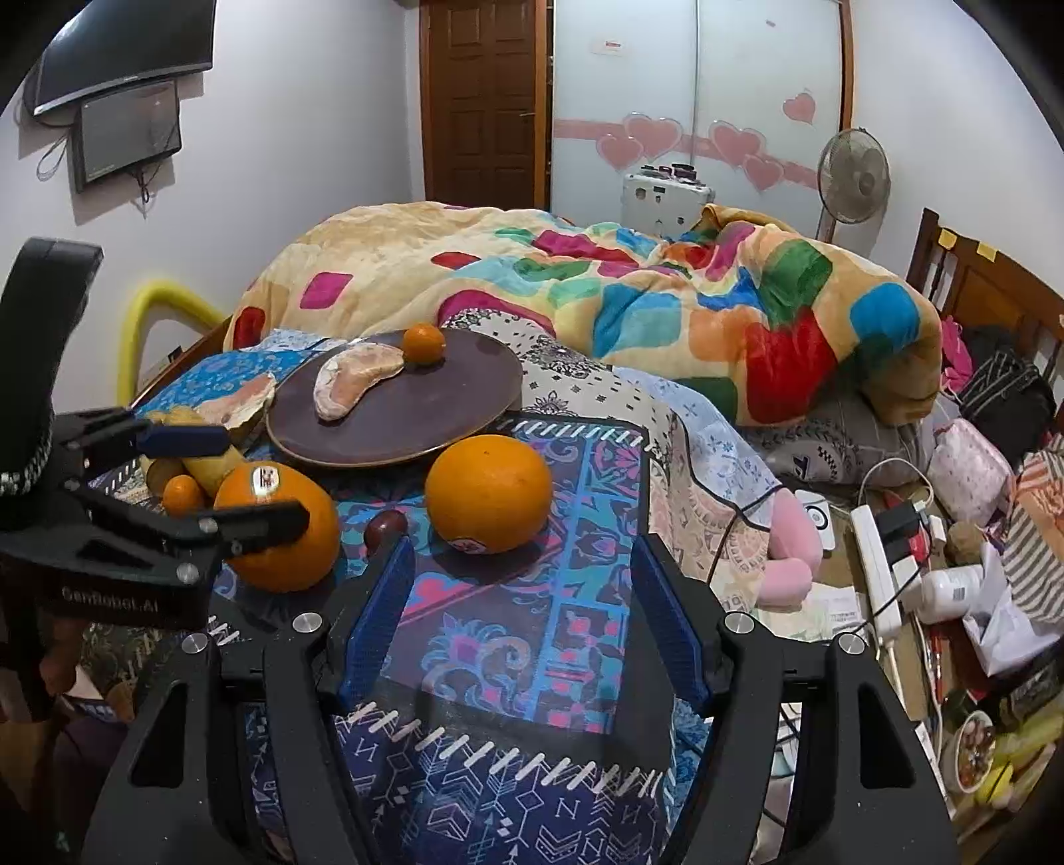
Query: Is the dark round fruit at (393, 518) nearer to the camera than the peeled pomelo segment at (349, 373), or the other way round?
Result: dark round fruit
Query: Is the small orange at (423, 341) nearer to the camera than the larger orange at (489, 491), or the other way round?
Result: larger orange
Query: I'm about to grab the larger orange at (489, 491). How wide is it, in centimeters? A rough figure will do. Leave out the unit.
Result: 6
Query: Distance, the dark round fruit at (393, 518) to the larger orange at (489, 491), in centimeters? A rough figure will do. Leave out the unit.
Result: 6
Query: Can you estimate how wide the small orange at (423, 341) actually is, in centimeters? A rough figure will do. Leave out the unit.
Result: 4
